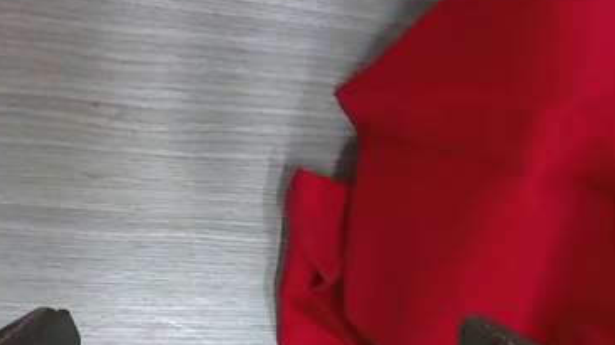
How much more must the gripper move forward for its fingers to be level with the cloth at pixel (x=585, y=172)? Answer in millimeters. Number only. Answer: 103
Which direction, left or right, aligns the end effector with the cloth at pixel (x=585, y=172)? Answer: right
